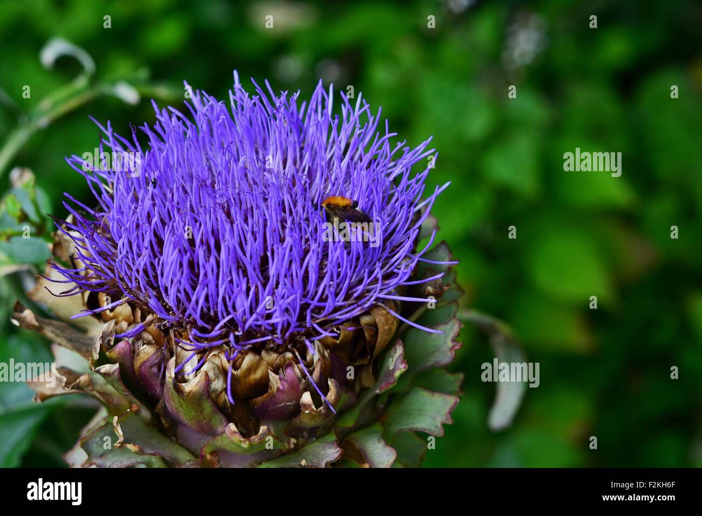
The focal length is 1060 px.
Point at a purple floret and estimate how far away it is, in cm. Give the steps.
Location: (251, 216)
Edges: (72, 236), (442, 188)
Size in pixels = sqrt((442 - 72)^2 + (236 - 188)^2) = 373 px
Real size: about 12.0 cm
Depth = focal length * real size / size in pixels = 1060 * 12.0 / 373 = 34.1 cm
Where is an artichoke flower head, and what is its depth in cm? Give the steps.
Location: (253, 291)
Edges: (18, 305), (457, 291)
Size in pixels = sqrt((457 - 18)^2 + (305 - 291)^2) = 439 px
Real size: about 14.0 cm
Depth = focal length * real size / size in pixels = 1060 * 14.0 / 439 = 33.8 cm
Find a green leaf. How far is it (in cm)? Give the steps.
Location: (503, 355)
Edges: (492, 317), (510, 422)
Size in pixels = sqrt((510 - 492)^2 + (422 - 317)^2) = 107 px
Real size: about 4.2 cm
Depth = focal length * real size / size in pixels = 1060 * 4.2 / 107 = 41.6 cm
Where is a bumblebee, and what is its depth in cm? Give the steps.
Location: (344, 209)
Edges: (322, 201), (371, 221)
Size in pixels = sqrt((371 - 322)^2 + (221 - 201)^2) = 53 px
Real size: about 1.7 cm
Depth = focal length * real size / size in pixels = 1060 * 1.7 / 53 = 34.0 cm
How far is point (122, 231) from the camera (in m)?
0.332
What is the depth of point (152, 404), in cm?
34.5
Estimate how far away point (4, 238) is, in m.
0.369
